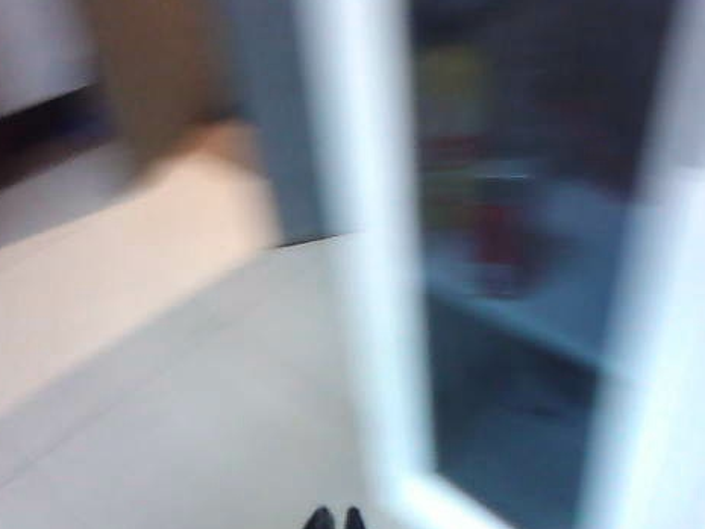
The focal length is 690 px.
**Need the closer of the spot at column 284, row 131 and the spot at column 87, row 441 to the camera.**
the spot at column 87, row 441

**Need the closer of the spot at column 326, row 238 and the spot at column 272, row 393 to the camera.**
the spot at column 272, row 393

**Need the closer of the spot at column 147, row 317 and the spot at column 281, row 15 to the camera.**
the spot at column 281, row 15

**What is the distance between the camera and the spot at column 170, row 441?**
about 1.2 meters

